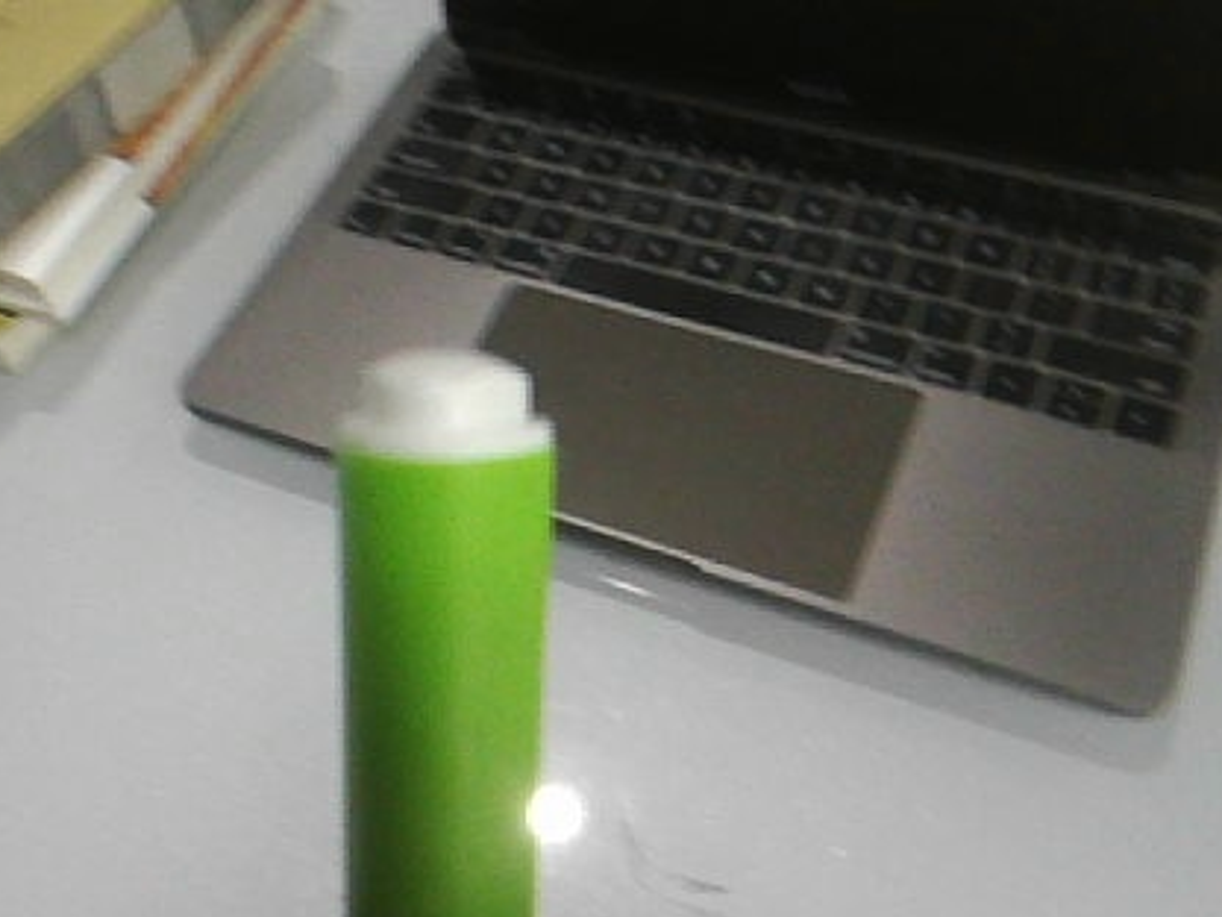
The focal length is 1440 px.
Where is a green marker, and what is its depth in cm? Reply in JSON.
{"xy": [445, 454], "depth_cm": 9.0}
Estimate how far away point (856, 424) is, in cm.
44.2
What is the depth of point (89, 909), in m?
0.379
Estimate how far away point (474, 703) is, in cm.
9.7
